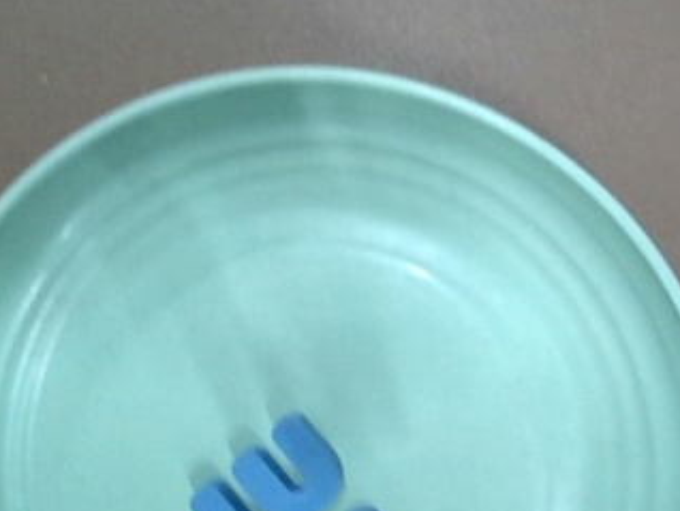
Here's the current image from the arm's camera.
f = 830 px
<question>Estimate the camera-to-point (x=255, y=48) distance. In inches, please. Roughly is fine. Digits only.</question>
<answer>9</answer>
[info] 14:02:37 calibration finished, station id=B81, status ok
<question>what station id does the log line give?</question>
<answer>the station id is B81.</answer>
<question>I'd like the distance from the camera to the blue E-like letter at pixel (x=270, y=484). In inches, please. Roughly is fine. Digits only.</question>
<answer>8</answer>
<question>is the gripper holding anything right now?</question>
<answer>i can't see the gripper's fingers here, and nothing in view looks like it's being held.</answer>
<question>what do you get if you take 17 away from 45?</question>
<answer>45 minus 17 is 28.</answer>
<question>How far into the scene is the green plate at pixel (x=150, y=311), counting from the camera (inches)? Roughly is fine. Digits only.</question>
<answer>9</answer>
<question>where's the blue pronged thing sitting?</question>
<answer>in the mint green dish</answer>
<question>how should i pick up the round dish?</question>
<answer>grip its rim and keep it level</answer>
